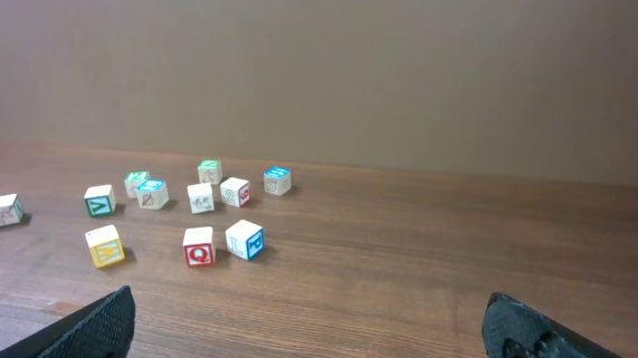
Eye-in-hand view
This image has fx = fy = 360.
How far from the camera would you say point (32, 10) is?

About 23.6 inches.

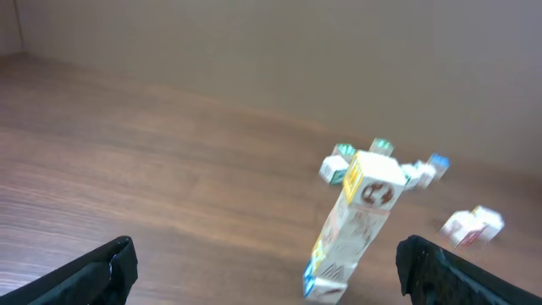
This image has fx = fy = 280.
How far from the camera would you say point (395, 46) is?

About 20.8 inches.

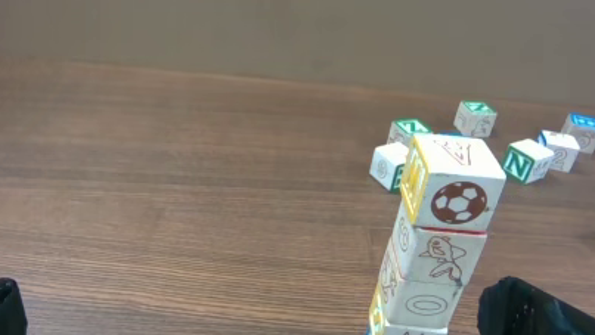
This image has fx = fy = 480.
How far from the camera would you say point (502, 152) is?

About 20.5 inches.

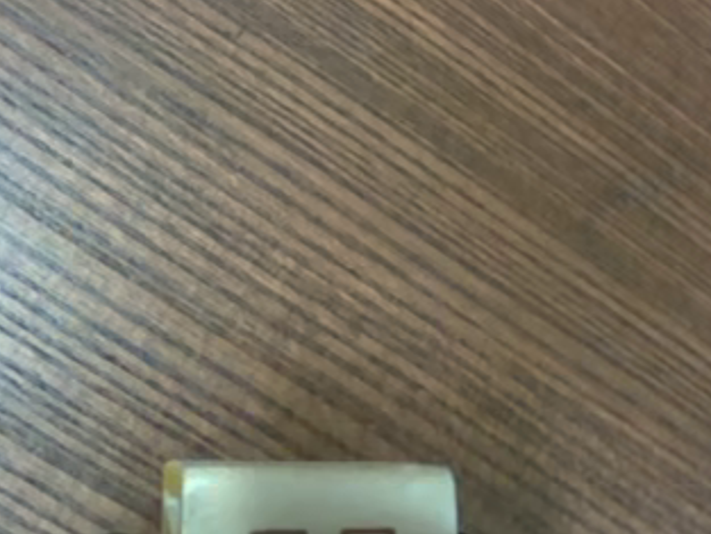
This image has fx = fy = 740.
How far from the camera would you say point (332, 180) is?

About 4.8 inches.

